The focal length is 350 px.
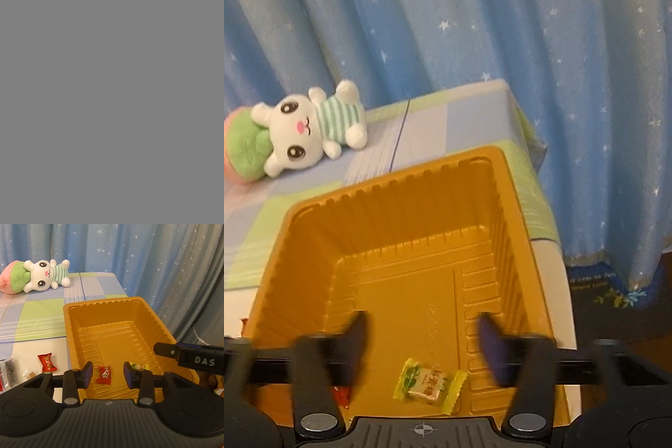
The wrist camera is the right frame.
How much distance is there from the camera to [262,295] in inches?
10.13

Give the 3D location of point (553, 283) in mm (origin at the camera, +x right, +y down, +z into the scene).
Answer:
(84, 46, 273)

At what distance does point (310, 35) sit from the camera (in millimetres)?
605

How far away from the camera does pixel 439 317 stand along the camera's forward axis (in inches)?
10.91

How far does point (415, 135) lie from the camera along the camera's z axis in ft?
1.707

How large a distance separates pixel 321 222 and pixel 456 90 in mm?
390

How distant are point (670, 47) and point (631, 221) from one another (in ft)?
1.508

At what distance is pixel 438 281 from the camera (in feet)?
0.999

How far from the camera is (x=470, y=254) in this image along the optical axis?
315 millimetres

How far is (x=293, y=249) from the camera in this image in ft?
1.014

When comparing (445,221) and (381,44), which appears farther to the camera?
(381,44)

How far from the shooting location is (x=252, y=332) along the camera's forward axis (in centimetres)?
23.1

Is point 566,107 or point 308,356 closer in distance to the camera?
point 308,356

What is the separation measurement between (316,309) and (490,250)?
16.5 cm

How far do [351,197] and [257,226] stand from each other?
24.2cm

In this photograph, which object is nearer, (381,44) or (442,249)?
(442,249)

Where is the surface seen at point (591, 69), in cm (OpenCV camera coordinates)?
(31.4, -33.3, 68.0)

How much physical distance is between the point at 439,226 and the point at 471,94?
33.3 centimetres

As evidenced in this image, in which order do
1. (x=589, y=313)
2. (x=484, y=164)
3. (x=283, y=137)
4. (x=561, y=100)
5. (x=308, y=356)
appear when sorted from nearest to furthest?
1. (x=308, y=356)
2. (x=484, y=164)
3. (x=283, y=137)
4. (x=561, y=100)
5. (x=589, y=313)

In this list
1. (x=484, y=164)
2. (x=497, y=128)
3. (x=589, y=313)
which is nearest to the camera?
(x=484, y=164)

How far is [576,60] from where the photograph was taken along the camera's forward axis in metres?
0.672

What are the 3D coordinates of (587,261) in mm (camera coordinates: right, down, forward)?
(457, 121, 1102)

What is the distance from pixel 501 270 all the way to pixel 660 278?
3.370 feet
